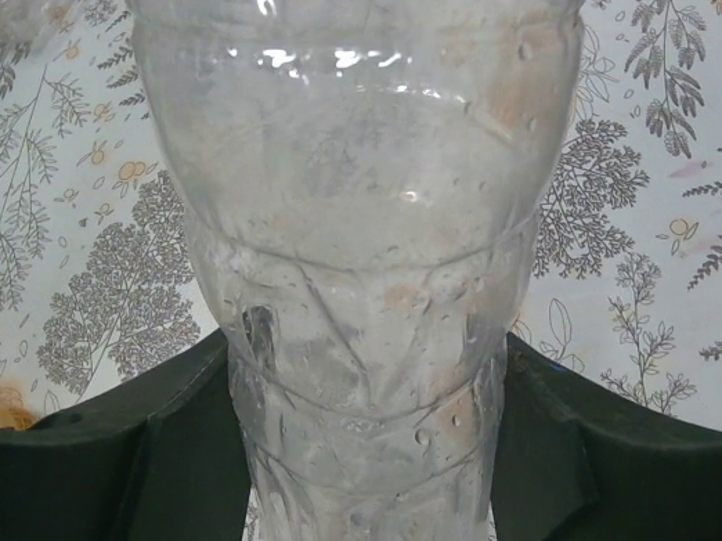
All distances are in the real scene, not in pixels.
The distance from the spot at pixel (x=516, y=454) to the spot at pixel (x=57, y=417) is three inches.
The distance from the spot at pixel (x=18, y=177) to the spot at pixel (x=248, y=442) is twelve inches.
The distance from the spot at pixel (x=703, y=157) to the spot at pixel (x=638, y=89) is two inches.
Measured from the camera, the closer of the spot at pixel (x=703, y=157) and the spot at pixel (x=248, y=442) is the spot at pixel (x=248, y=442).
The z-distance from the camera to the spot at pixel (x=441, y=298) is three inches.
